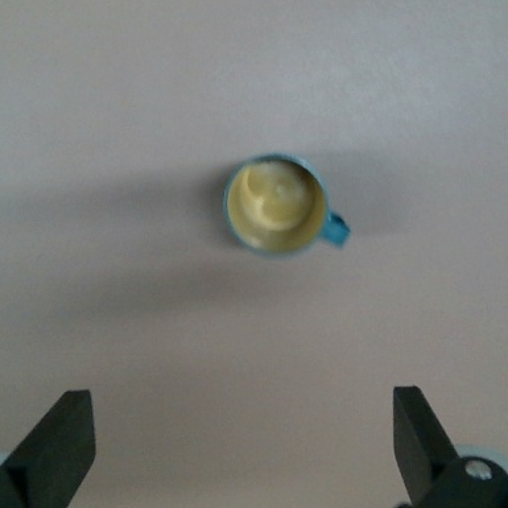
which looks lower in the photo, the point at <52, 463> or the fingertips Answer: the point at <52, 463>
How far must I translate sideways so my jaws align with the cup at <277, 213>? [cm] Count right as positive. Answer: 1.3
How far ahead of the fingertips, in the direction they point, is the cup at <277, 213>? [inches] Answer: 13.2
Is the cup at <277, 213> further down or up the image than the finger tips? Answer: up
